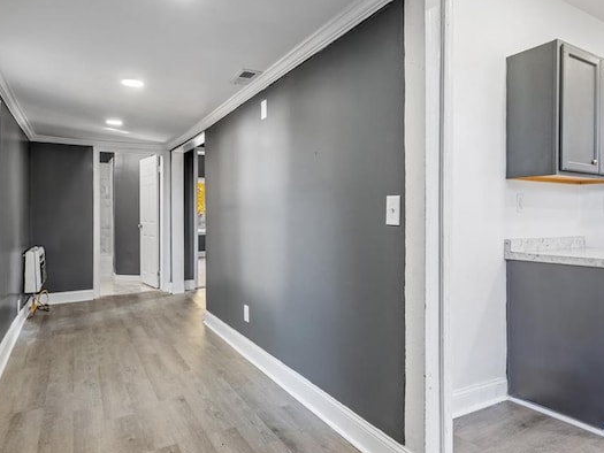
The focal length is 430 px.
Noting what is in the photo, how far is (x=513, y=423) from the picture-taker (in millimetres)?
2287

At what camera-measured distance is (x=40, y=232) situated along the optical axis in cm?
548

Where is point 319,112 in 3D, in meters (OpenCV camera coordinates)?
(0.10, -0.66, 2.46)

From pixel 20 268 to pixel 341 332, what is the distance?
3.88 m

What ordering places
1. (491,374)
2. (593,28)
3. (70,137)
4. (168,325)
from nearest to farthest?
(491,374)
(593,28)
(168,325)
(70,137)

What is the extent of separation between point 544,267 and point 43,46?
10.5ft

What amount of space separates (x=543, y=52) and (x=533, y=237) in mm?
1098

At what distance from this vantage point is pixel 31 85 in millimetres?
3265

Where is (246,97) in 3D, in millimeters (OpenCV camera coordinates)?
(-438, -1028, 3380)

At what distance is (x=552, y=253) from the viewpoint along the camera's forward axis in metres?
2.46

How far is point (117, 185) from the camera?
302 inches

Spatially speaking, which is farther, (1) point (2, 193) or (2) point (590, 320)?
(1) point (2, 193)

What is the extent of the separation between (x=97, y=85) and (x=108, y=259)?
24.8ft

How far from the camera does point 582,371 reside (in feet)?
7.44

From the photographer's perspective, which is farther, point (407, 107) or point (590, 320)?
point (590, 320)

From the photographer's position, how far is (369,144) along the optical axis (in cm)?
205

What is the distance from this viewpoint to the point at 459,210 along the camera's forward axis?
2388 millimetres

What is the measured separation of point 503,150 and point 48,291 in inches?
217

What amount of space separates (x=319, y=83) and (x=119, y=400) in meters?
2.25

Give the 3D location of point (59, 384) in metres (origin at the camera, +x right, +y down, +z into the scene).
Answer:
(-1.63, 1.06, 2.88)

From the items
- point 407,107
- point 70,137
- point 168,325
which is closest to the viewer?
point 407,107

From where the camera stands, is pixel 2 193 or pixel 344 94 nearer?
pixel 344 94

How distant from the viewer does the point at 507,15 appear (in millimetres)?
2561
